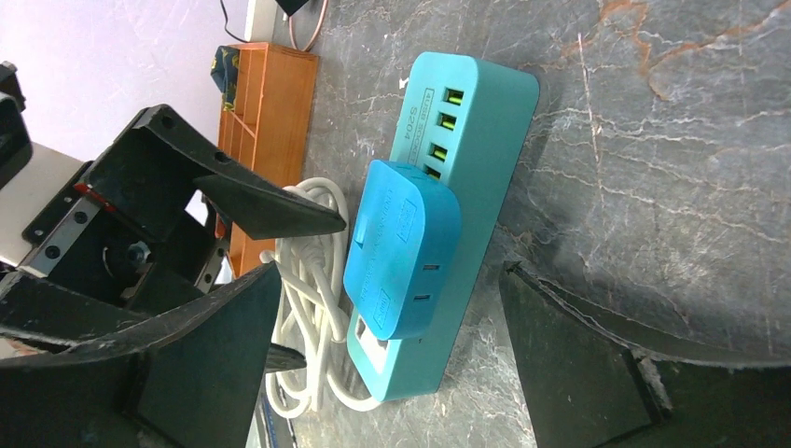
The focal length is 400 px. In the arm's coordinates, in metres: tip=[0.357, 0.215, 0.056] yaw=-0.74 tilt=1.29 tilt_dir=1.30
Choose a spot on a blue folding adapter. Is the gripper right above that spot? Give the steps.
Blue folding adapter: at (408, 228)
Spot straight below the gripper: (396, 270)
Error right in the image ≈ 0.009 m
Error up in the image ≈ 0.016 m
Image right, in the arm's axes = (cos(yaw), sin(yaw)) = (cos(-0.74), sin(-0.74)) = (0.738, -0.674)
Image up, in the arm's axes = (-sin(yaw), cos(yaw)) = (0.674, 0.738)
Move = error right × image right + error up × image up = 0.009 × (0.738, -0.674) + 0.016 × (0.674, 0.738) = (0.017, 0.006) m
New position = tip + move = (0.357, 0.215) + (0.017, 0.006) = (0.374, 0.221) m
Distance to move = √(0.017² + 0.006²) = 0.018 m
Lined up (within 0.02 m)? 0.018 < 0.02, so yes
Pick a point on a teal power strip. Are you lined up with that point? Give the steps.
Teal power strip: at (470, 98)
Spot straight below the gripper: (396, 270)
Error right in the image ≈ 0.029 m
Error up in the image ≈ 0.060 m
Image right, in the arm's axes = (cos(yaw), sin(yaw)) = (cos(-0.74), sin(-0.74)) = (0.738, -0.674)
Image up, in the arm's axes = (-sin(yaw), cos(yaw)) = (0.674, 0.738)
Move = error right × image right + error up × image up = 0.029 × (0.738, -0.674) + 0.060 × (0.674, 0.738) = (0.062, 0.025) m
New position = tip + move = (0.357, 0.215) + (0.062, 0.025) = (0.419, 0.240) m
Distance to move = √(0.062² + 0.025²) = 0.067 m
Lined up (within 0.02 m)? 0.067 ≥ 0.02, so no
